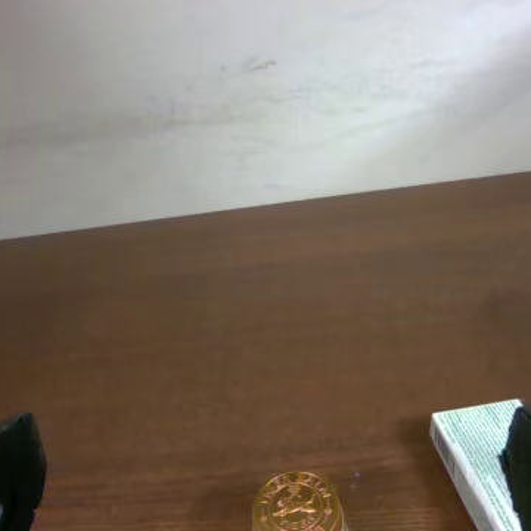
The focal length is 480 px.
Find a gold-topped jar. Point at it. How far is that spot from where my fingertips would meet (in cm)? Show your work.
Where the fingertips would meet: pixel (274, 436), depth ≈ 9.5 cm
Gold-topped jar: pixel (298, 506), depth ≈ 20.5 cm
Forward = object depth − fingertip depth = 20.5 − 9.5 = 11.0 cm
Right of the fingertips ≈ 0.9 cm
Down from the fingertips ≈ 6.9 cm
Distance = √(forward² + right² + down²) = √(11.0² + 0.9² + 6.9²) = 13.0 cm
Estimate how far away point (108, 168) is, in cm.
60.4
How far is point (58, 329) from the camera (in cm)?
44.8
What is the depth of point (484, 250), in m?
0.45
